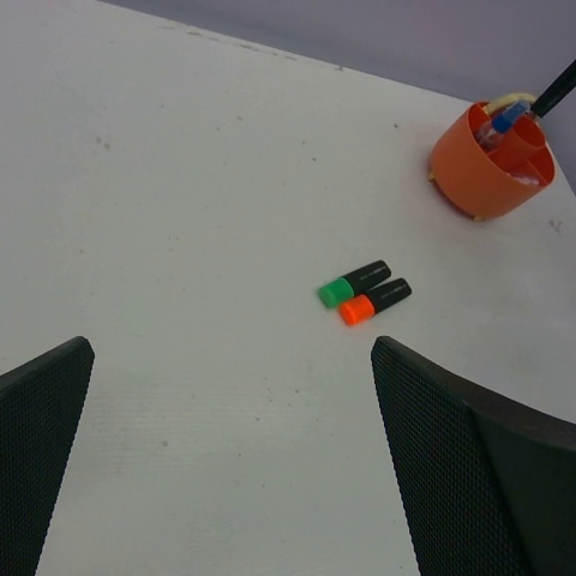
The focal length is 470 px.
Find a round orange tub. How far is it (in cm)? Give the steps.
Location: (467, 174)
Endpoints: (456, 121), (527, 200)
Apparent size = sqrt((527 - 456)**2 + (200 - 121)**2) = 106 px
Real size ~ 14.0 cm
Distance from the camera = focal length * real size / apparent size = 470 * 14.0 / 106 = 62.1 cm
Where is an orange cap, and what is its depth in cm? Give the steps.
Location: (355, 311)
Endpoints: (342, 317), (371, 303)
Apparent size = sqrt((371 - 342)**2 + (317 - 303)**2) = 32 px
Real size ~ 3.6 cm
Distance from the camera = focal length * real size / apparent size = 470 * 3.6 / 32 = 52.9 cm
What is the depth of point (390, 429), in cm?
13.1
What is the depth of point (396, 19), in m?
0.704
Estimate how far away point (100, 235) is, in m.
0.445
